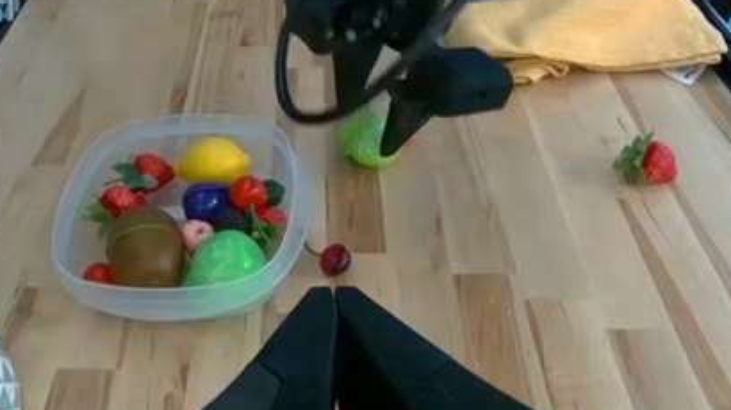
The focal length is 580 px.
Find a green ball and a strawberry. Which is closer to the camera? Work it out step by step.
Green ball: pixel (227, 261), depth ~ 36.8 cm
Strawberry: pixel (642, 164), depth ~ 43.2 cm
Compare the depths: 36.8 < 43.2
Closer to the camera: green ball
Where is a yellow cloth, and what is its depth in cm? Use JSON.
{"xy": [607, 20], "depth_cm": 53.6}
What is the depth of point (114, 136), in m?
0.490
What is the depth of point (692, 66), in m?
0.523
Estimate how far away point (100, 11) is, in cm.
66.0
